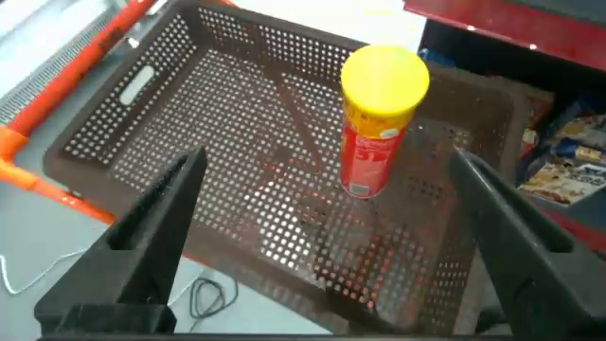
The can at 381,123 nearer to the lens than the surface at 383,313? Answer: Yes.
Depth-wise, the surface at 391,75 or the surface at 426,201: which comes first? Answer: The surface at 391,75.
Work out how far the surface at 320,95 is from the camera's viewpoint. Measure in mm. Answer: 554 millimeters.
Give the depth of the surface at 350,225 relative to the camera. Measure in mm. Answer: 470 millimeters.
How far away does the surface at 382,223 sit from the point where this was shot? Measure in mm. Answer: 464 millimeters.
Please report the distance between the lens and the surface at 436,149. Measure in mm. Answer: 488 millimeters.
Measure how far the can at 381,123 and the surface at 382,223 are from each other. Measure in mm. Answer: 210 millimeters.
